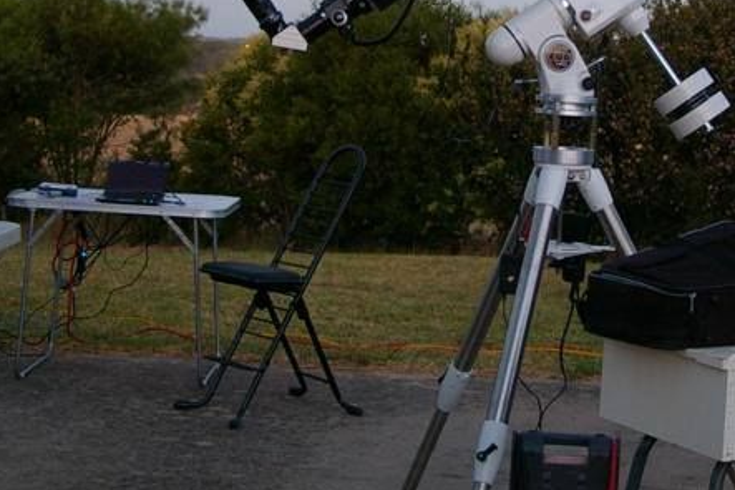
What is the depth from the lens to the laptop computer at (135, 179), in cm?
724.6
